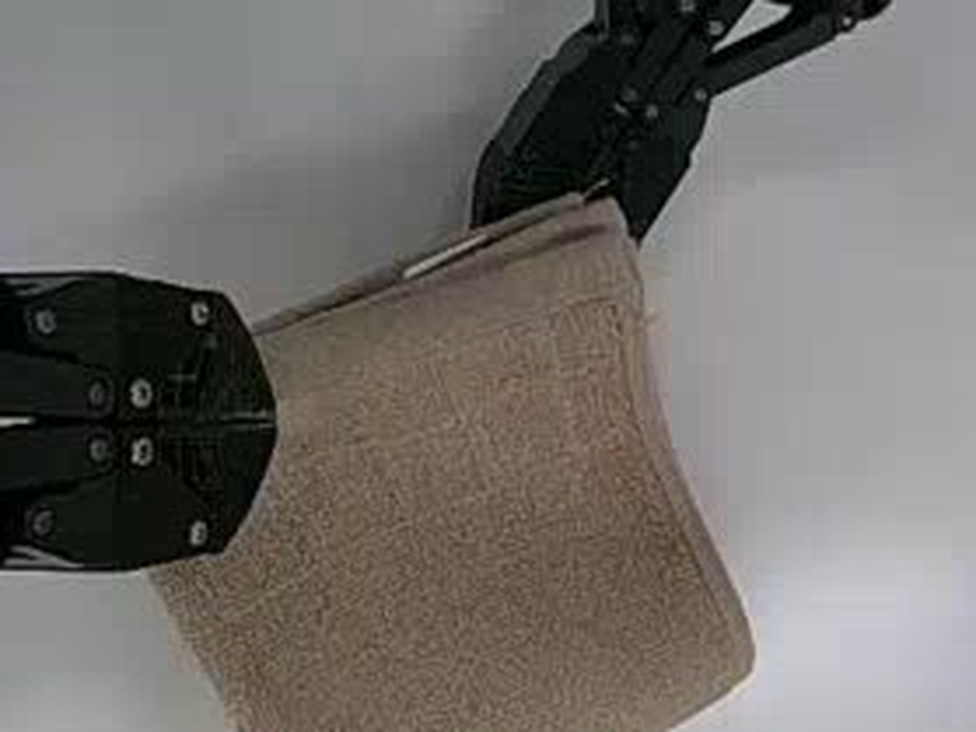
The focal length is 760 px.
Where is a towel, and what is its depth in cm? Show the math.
Pixel: (463, 621)
Endpoints: (194, 644), (673, 457)
Apparent span = sqrt((673 - 194)**2 + (644 - 457)**2) = 514 px
Physical span ~ 15.7 cm
Depth = focal length * physical span / apparent span = 760 * 15.7 / 514 = 23.2 cm
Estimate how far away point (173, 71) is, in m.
0.234
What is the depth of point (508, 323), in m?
0.224
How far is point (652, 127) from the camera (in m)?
0.229
